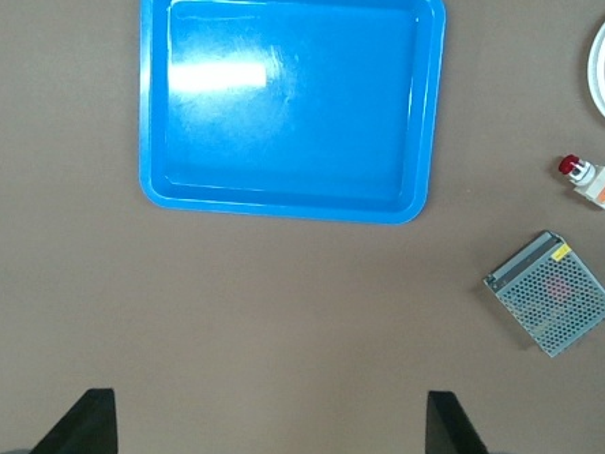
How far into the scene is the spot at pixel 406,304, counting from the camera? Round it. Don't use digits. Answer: sixty-six centimetres
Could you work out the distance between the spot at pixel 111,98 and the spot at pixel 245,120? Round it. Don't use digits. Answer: sixteen centimetres
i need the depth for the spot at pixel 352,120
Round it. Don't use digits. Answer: sixty-two centimetres
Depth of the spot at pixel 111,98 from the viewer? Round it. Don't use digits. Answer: sixty-two centimetres
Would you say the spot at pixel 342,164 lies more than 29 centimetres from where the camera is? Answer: yes
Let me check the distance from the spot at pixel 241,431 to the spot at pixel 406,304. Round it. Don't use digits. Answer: twenty-eight centimetres
